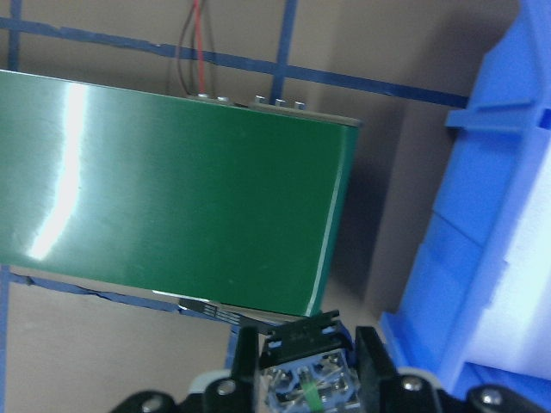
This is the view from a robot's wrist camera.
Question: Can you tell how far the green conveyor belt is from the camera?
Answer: ~300 mm

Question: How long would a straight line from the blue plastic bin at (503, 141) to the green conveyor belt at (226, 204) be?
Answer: ~191 mm

